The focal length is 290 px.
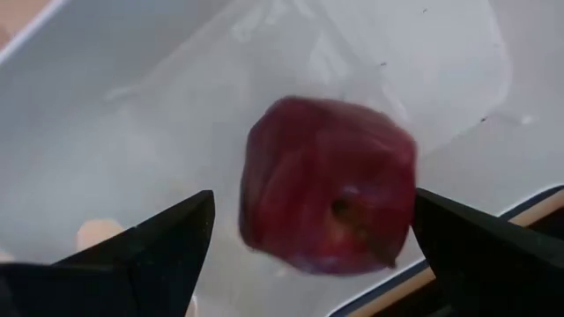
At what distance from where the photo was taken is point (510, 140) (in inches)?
6.78

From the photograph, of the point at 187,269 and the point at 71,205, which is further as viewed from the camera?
the point at 71,205

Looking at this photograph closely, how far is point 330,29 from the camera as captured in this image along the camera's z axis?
14.6 centimetres

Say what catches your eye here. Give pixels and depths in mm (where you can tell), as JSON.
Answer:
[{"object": "tray", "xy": [132, 114], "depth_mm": 156}, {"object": "apple", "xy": [329, 185]}]

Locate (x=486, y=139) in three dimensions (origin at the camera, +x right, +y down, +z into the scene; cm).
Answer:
(12.4, -1.0, 17.1)

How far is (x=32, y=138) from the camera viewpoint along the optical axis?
15.8cm

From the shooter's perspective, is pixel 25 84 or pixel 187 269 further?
pixel 25 84

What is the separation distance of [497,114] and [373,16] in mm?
95

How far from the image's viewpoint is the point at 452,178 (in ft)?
0.587

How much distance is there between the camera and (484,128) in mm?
168

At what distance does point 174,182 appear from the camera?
170 mm

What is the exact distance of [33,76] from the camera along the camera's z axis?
0.146 m

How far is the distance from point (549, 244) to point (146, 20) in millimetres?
172

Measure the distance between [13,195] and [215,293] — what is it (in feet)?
0.454

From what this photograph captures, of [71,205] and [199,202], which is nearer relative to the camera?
[199,202]

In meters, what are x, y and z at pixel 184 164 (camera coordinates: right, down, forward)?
(-0.056, 0.005, 0.167)

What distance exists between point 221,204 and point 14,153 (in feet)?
0.392

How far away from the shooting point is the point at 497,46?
0.152m
